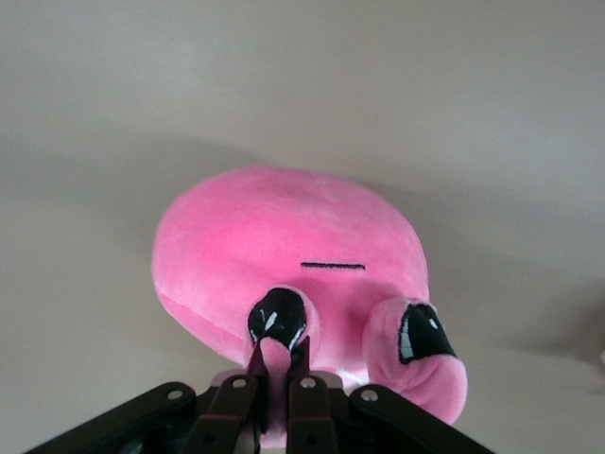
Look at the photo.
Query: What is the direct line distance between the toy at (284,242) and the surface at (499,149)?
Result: 32.1 cm
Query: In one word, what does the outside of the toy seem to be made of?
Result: Fabric
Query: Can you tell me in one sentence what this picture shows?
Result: A black gripper is holding a pink plush toy with eyes on two stalks and a straight black line for a mouth, against a plain pale background.
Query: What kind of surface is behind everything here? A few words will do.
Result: A plain, pale grey surface
